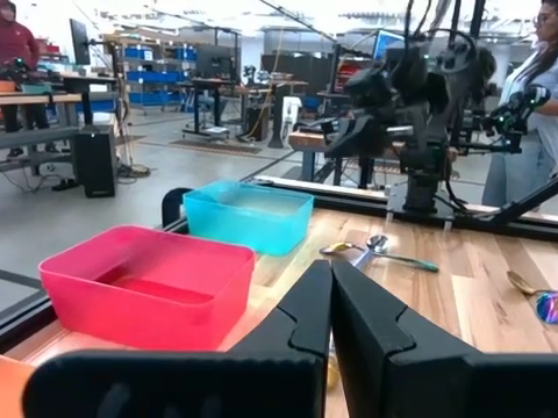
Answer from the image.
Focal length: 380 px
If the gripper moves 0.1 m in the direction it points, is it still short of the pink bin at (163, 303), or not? yes
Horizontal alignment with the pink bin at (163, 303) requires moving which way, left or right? left
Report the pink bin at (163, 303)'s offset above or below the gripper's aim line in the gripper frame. down 0.133 m
